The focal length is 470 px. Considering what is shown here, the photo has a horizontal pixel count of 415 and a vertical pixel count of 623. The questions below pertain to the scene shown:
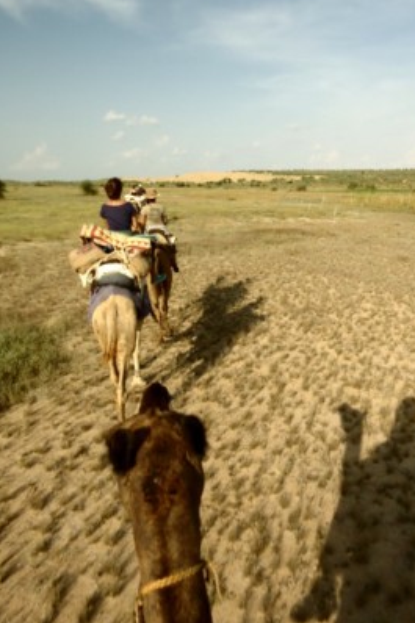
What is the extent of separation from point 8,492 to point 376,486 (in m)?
4.80

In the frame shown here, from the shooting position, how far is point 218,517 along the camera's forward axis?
18.4ft

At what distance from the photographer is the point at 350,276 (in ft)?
63.4

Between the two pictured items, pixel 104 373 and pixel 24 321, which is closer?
pixel 104 373

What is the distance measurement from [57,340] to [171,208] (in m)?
43.6

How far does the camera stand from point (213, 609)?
4.45 meters

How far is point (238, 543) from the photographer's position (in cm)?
514

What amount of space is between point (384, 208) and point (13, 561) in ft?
176

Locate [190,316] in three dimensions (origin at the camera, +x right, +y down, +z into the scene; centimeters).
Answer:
(-45, 18, 1415)

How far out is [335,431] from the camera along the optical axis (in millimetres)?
7349

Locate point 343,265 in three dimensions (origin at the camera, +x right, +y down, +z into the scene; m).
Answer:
(6.48, -2.16, 21.83)

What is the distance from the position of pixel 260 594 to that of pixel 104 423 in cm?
433

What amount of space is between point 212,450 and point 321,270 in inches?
598

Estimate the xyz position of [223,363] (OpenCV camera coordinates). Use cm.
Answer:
(38, 116, 1036)

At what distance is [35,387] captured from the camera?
980cm

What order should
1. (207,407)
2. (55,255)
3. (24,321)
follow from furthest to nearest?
(55,255)
(24,321)
(207,407)

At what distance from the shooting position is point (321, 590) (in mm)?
4388

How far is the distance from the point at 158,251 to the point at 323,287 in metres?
8.27

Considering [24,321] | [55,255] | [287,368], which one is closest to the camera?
[287,368]

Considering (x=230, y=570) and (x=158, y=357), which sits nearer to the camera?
(x=230, y=570)

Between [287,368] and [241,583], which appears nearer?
[241,583]

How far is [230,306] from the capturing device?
15.3 metres

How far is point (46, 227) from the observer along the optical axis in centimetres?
3759
